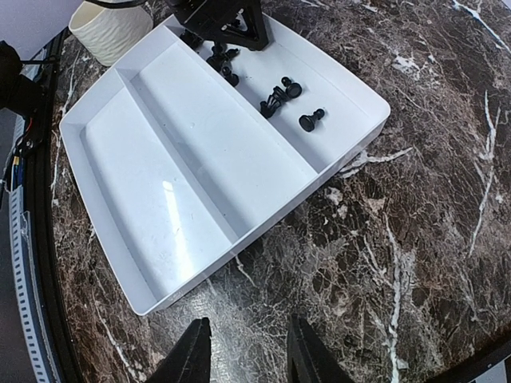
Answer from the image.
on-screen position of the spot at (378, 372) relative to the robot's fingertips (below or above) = below
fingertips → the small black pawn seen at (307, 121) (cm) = 17.9
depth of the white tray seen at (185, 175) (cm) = 24.4
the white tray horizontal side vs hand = left
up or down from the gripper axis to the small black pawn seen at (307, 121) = up
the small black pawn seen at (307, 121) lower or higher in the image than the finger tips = higher
